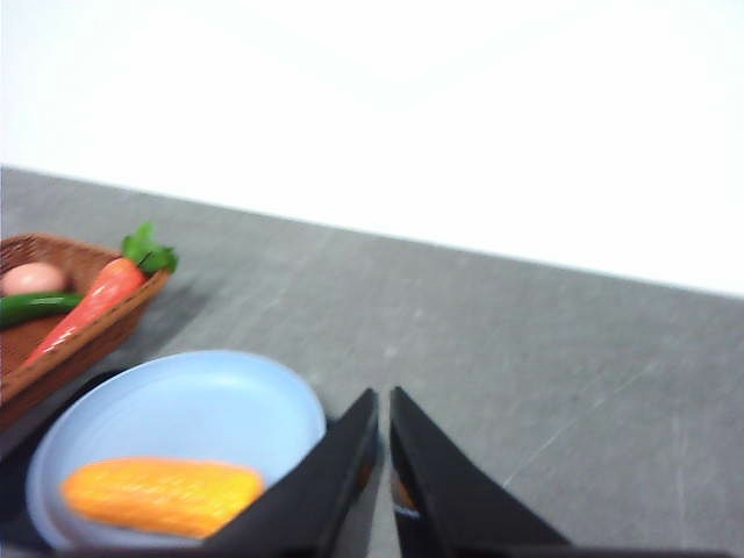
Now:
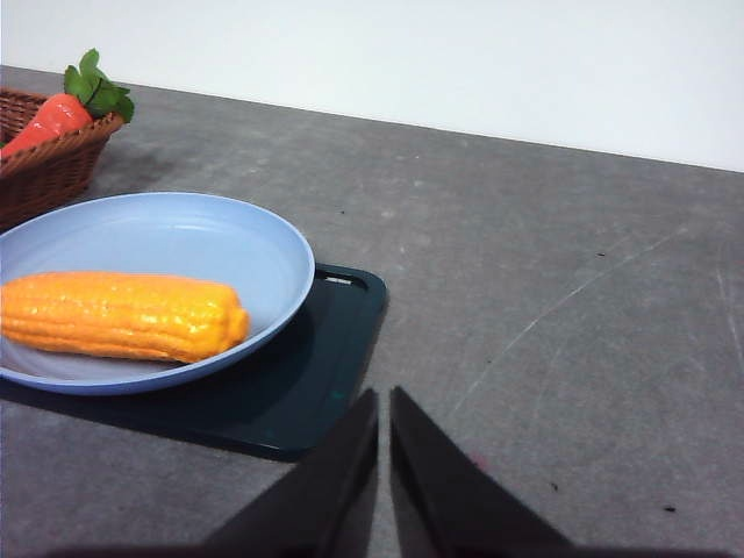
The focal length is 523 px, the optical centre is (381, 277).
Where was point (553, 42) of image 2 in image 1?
[541, 179]
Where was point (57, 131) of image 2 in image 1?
[116, 298]
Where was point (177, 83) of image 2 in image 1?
[209, 198]
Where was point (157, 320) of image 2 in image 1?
[198, 511]
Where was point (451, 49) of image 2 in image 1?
[451, 181]
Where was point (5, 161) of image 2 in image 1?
[75, 336]
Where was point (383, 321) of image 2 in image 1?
[380, 480]
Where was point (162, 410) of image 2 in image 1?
out of view
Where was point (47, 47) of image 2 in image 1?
[94, 163]
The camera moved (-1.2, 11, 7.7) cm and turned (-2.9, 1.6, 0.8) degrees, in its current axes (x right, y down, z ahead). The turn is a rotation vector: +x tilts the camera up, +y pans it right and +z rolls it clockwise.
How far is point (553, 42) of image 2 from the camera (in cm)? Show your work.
Match in image 1: (541, 179)
Lens distortion: small
Corrected for the turn = (541, 179) rotated by (2.9, -1.6, -0.8) degrees = (525, 150)
Shift in y = 150 - 42 = 108 px
Pixels from centre = 150 - 277 = -127 px
Depth = (focal length * move down - pixels from centre * move ahead) / shift = (523 * 11 - (-127) * 7.7) / 108 = (5753 - (-977.9)) / 108 = 6730.9 / 108 = 62.3 cm
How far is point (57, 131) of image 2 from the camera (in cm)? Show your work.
Match in image 1: (116, 298)
Lens distortion: small
Corrected for the turn = (116, 298) rotated by (2.9, -1.6, -0.8) degrees = (98, 275)
Shift in y = 275 - 131 = 144 px
Pixels from centre = 275 - 277 = -2 px
Depth = (focal length * move down - pixels from centre * move ahead) / shift = (523 * 11 - (-2) * 7.7) / 144 = (5753 - (-15.4)) / 144 = 5768.4 / 144 = 40.1 cm
